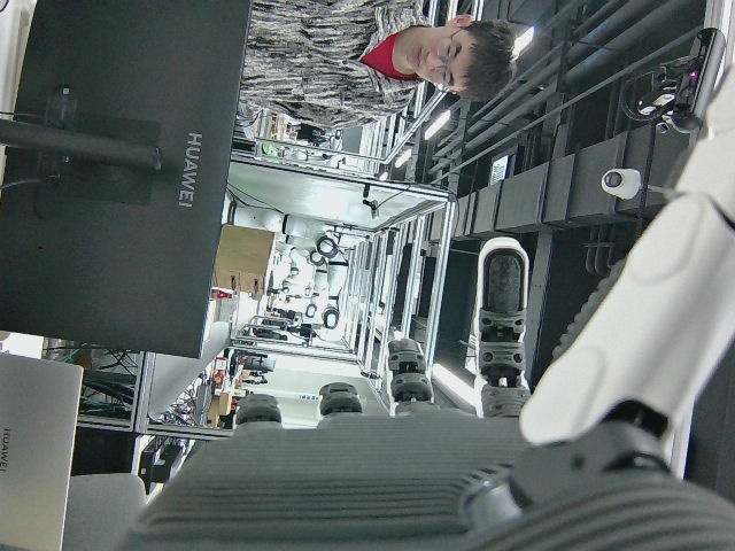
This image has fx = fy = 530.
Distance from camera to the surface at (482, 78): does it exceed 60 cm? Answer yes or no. yes
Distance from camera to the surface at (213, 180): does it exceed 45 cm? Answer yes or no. yes
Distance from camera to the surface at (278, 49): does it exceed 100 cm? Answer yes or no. yes
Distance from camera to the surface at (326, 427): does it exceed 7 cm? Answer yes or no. yes
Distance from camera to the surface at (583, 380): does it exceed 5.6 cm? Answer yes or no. yes
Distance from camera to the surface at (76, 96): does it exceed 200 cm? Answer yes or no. no
